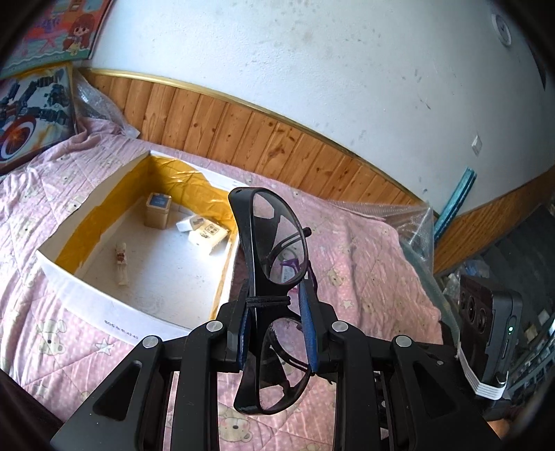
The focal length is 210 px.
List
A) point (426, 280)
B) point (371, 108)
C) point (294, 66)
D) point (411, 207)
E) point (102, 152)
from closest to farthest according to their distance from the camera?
point (102, 152) → point (294, 66) → point (371, 108) → point (426, 280) → point (411, 207)

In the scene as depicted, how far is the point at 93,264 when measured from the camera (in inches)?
9.83

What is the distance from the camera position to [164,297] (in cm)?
28.6

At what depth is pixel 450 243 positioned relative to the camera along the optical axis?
3.951 feet

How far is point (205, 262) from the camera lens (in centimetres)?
37.4

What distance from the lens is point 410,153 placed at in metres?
0.753

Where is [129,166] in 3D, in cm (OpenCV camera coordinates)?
(-25.3, -11.1, 29.8)

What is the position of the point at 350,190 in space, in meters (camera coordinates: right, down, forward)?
(0.317, -0.165, 0.850)

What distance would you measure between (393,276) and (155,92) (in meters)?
1.022

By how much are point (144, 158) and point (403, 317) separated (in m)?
0.750

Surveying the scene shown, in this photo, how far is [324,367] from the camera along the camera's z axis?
2.50 inches

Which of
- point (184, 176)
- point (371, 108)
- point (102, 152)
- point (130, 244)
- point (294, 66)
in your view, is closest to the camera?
point (130, 244)

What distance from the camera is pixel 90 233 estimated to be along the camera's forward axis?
23.3cm

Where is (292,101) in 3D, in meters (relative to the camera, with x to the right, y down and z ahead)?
(0.057, -0.424, 0.613)

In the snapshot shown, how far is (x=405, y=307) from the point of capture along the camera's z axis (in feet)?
1.793

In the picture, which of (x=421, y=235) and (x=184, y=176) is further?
(x=421, y=235)

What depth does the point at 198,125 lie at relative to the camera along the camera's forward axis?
2.044 feet

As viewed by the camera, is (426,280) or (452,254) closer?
(426,280)

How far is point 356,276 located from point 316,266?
0.138 m

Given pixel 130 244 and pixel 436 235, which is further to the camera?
pixel 436 235

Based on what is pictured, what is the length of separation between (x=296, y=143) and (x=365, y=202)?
418 millimetres

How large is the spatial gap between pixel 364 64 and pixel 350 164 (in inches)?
15.91

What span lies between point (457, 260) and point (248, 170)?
6.116 ft
